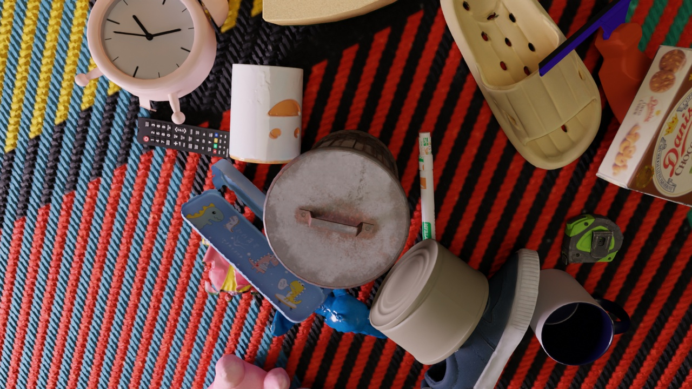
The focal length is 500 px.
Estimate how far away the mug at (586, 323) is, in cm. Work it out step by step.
Edge pixels: (539, 274), (627, 329)
Actual size ≈ 12.3 cm
Size in pixels = √((627 − 539)² + (329 − 274)²) = 104 px
Distance from the camera = focal length × actual size / size in pixels = 500 × 12.3 / 104 = 59.1 cm
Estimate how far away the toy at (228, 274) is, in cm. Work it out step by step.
Edge pixels: (201, 239), (257, 293)
Actual size ≈ 10.1 cm
Size in pixels = √((257 − 201)² + (293 − 239)²) = 78 px
Distance from the camera = focal length × actual size / size in pixels = 500 × 10.1 / 78 = 64.7 cm
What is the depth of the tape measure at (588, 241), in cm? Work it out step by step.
Edge pixels: (563, 238), (623, 238)
Actual size ≈ 7.3 cm
Size in pixels = 623 − 563 = 60 px
Distance from the camera = focal length × actual size / size in pixels = 500 × 7.3 / 60 = 60.8 cm
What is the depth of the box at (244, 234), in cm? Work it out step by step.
Edge pixels: (204, 191), (320, 305)
Actual size ≈ 19.1 cm
Size in pixels = √((320 − 204)² + (305 − 191)²) = 163 px
Distance from the camera = focal length × actual size / size in pixels = 500 × 19.1 / 163 = 58.6 cm
